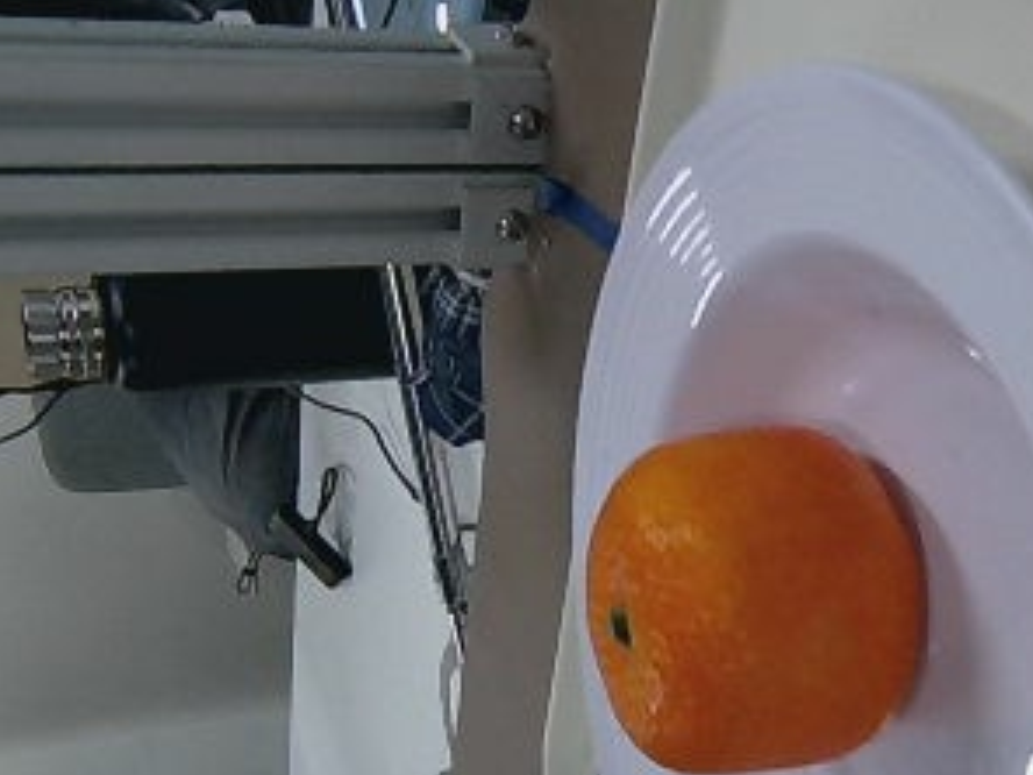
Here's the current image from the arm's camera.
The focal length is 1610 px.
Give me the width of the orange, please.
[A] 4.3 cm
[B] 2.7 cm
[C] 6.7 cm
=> [C]
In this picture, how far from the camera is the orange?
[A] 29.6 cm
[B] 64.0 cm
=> [A]
